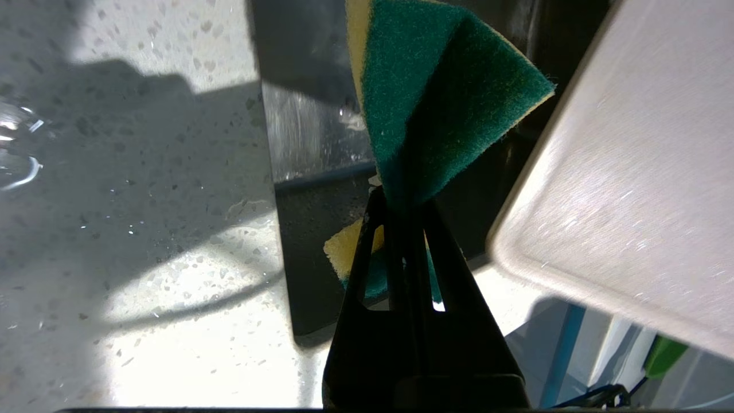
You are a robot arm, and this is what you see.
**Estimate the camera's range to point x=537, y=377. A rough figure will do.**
0.73 m.

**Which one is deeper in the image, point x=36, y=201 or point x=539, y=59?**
Point x=539, y=59.

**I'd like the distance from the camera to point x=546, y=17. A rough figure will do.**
0.52 m.

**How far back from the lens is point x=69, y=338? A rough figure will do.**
0.14 m.

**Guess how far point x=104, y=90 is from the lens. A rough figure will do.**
0.12 m.

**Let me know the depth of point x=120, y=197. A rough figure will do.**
0.13 m.

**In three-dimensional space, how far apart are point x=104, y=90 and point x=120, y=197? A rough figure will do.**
0.04 m.

